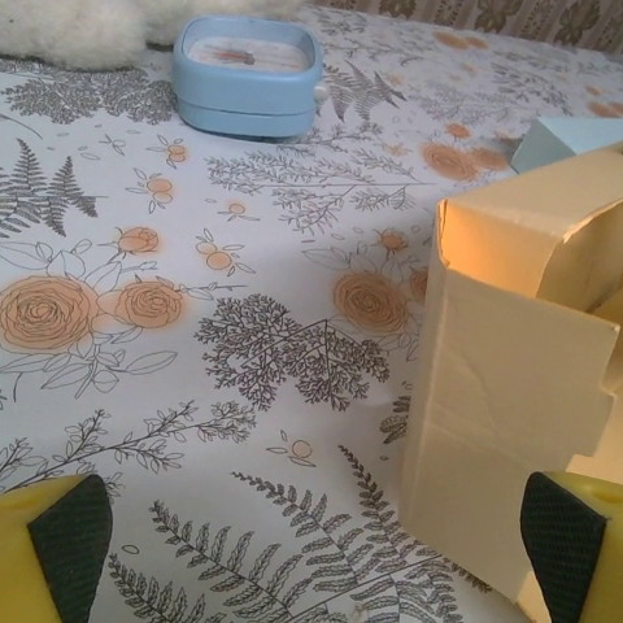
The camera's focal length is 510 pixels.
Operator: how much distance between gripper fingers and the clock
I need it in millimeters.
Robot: 257
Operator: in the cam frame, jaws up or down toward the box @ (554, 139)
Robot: up
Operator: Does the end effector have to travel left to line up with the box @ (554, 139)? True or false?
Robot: false
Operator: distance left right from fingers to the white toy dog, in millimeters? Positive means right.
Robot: -143
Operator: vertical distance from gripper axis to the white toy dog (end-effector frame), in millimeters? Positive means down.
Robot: -91
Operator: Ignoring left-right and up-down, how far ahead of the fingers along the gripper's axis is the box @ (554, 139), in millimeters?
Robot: 301
